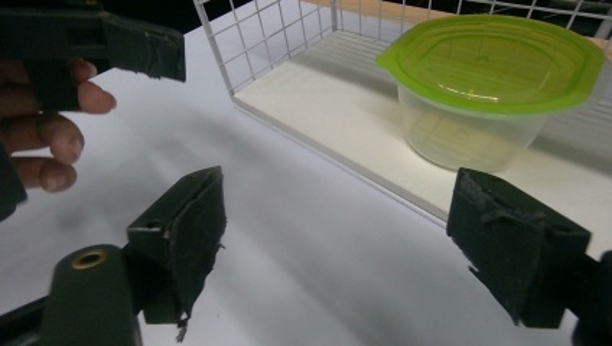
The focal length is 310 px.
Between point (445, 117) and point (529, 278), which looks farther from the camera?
point (445, 117)

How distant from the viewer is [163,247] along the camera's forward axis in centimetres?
6.4

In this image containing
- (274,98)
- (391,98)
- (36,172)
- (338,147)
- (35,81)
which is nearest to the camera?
(35,81)

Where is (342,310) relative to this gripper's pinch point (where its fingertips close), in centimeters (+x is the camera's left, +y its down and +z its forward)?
(-1.1, 6.7, 5.4)

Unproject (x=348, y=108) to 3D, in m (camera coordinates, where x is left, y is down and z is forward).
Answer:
(-0.036, -0.053, 0.260)

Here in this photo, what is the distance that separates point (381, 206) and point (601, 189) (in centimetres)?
12.2

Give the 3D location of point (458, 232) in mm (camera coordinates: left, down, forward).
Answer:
(-44, 18, 91)

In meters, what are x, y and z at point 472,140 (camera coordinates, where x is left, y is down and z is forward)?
(-0.093, -0.018, 0.174)

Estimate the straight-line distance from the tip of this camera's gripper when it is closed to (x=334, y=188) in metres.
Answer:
0.11

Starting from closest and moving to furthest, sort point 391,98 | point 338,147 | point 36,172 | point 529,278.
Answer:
point 529,278 < point 36,172 < point 338,147 < point 391,98

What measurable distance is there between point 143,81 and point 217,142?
17.1cm

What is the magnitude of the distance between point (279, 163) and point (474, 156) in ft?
0.45

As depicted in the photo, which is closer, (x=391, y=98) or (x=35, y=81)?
(x=35, y=81)

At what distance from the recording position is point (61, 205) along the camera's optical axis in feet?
0.82

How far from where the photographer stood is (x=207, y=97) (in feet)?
1.08

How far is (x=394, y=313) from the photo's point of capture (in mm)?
162

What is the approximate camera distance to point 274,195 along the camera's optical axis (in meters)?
0.23

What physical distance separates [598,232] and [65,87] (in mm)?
278

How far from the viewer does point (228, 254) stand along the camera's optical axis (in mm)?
199

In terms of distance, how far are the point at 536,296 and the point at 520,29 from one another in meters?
0.18

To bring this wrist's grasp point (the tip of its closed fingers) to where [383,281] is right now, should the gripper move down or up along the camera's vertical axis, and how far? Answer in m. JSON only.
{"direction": "down", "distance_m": 0.054}

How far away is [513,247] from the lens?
0.07 m

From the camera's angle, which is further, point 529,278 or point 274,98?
point 274,98

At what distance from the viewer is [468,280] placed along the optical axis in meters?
0.17

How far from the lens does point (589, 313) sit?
0.06m

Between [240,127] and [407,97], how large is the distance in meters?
0.16

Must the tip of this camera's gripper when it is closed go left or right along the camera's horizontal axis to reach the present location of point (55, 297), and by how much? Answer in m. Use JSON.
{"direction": "left", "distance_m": 0.051}
